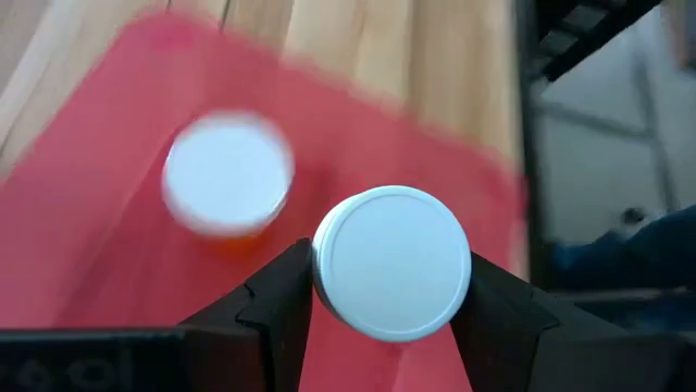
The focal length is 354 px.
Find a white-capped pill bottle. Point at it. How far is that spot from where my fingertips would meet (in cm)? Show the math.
Where the fingertips would meet: at (383, 261), depth ~ 11.0 cm
White-capped pill bottle: at (392, 262), depth ~ 7.8 cm
Ahead = object depth - fingertip depth = 7.8 - 11.0 = -3.2 cm
Right of the fingertips ~ -0.1 cm
Down from the fingertips ~ -0.5 cm
Distance = sqrt(ahead**2 + right**2 + down**2) = sqrt((-3.2)**2 + (-0.1)**2 + (-0.5)**2) = 3.2 cm
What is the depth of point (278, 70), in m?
0.230
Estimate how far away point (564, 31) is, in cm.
45.8
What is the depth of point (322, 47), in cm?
24.6
